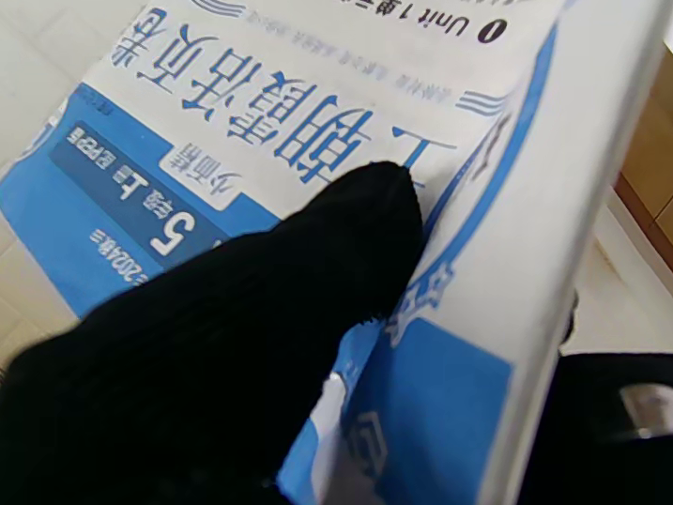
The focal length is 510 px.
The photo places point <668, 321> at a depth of 28 inches.
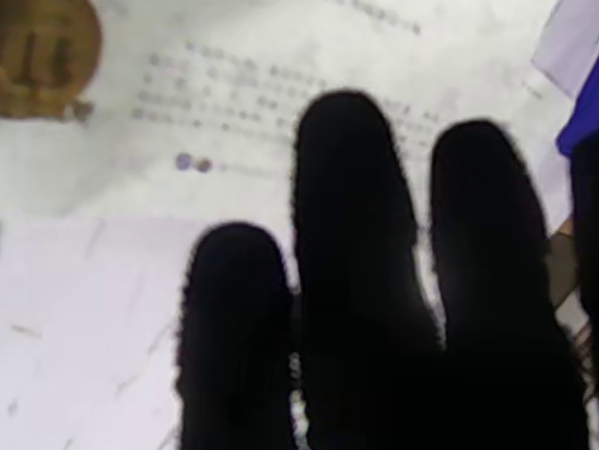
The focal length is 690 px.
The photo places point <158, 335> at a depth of 9 inches.
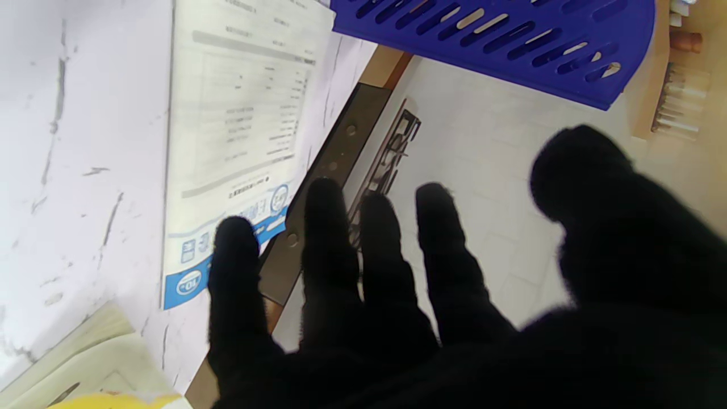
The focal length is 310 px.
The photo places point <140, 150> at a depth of 8 inches.
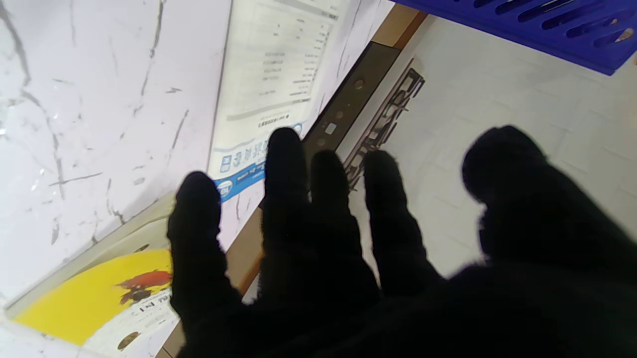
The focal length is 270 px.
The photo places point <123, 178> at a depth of 9 inches.
